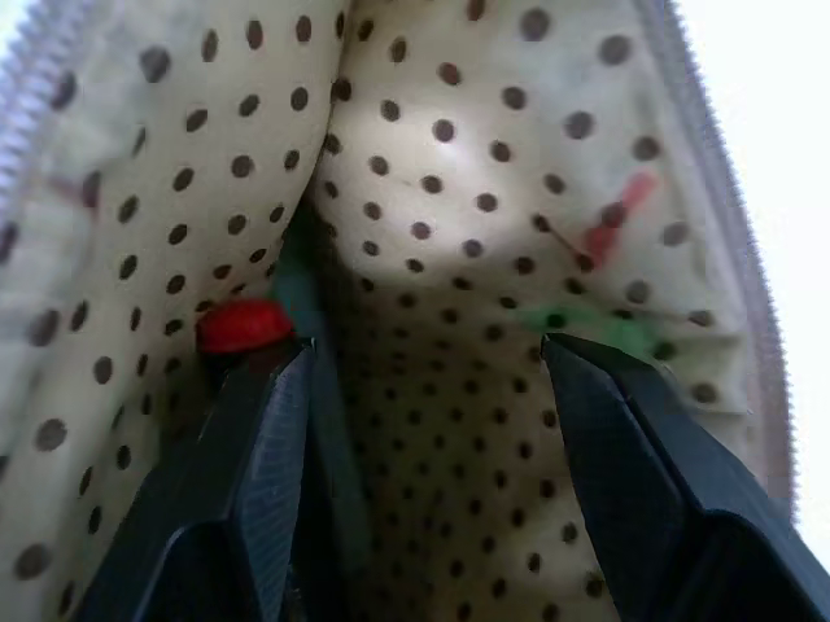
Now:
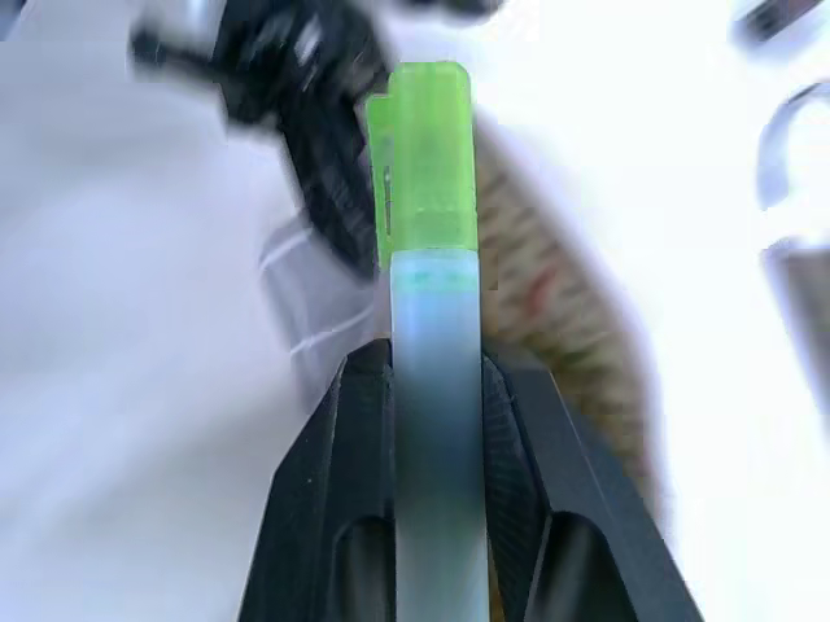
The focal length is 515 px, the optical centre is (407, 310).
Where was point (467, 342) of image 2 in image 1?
moved
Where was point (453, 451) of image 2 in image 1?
moved
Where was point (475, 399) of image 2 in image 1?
moved
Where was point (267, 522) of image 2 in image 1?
on the gripper
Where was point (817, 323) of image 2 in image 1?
out of view
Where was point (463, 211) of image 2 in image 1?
moved
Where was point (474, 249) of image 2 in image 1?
moved
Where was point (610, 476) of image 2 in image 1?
on the gripper
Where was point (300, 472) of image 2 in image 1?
on the gripper
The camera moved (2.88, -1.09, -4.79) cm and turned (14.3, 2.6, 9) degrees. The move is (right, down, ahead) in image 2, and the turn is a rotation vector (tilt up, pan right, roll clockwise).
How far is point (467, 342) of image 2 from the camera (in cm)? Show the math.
Match in image 1: it moved, so can't triangulate
Depth by eye ~ 8.6 cm
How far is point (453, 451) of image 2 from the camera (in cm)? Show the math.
Match in image 1: it moved, so can't triangulate
Depth by eye ~ 8.3 cm
